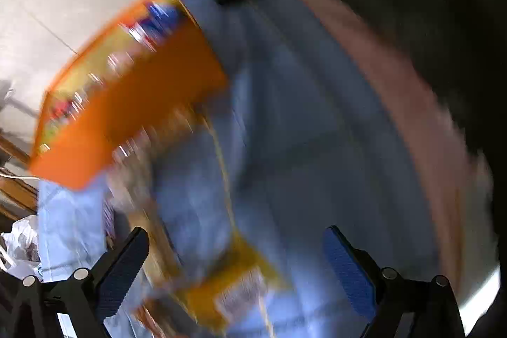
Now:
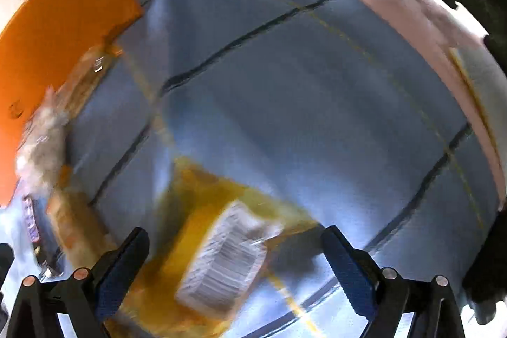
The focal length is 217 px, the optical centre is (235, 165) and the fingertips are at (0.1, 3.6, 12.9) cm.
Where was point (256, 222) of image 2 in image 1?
[262, 278]
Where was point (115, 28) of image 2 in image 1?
[204, 92]
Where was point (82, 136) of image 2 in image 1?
[168, 177]
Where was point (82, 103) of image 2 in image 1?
[169, 150]
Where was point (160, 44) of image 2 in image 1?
[239, 127]
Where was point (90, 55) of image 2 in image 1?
[181, 113]
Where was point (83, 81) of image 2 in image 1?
[172, 132]
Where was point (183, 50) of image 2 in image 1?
[256, 141]
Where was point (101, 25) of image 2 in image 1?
[192, 86]
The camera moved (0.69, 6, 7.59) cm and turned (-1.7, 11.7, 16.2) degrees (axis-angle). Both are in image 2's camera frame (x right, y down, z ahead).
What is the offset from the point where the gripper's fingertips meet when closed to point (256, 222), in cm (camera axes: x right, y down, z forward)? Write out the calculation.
In image 1: (262, 278)
Lens distortion: too large to triangulate
Estimated depth ≈ 9.4 cm
Right of the camera = (x - centre x) × depth / focal length = (256 - 235) × 9.4 / 217 = 0.9 cm
Down from the camera = (y - centre y) × depth / focal length = (222 - 165) × 9.4 / 217 = 2.5 cm
From the fingertips = (right, down, depth) - fingertips = (0.9, 2.5, 9.4) - (0.1, 3.6, 12.9) = (0.8, -1.1, -3.5) cm
Would the fingertips close on that exact spot? no
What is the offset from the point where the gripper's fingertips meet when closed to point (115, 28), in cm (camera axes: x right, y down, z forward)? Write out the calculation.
In image 1: (204, 92)
Lens distortion: too large to triangulate
Estimated depth ≈ 15.7 cm
Right of the camera ≈ -11.8 cm
Down from the camera ≈ -13.5 cm
From the fingertips = (right, down, depth) - fingertips = (-11.8, -13.5, 15.7) - (0.1, 3.6, 12.9) = (-11.9, -17.1, 2.8) cm
Would the fingertips close on that exact spot? no
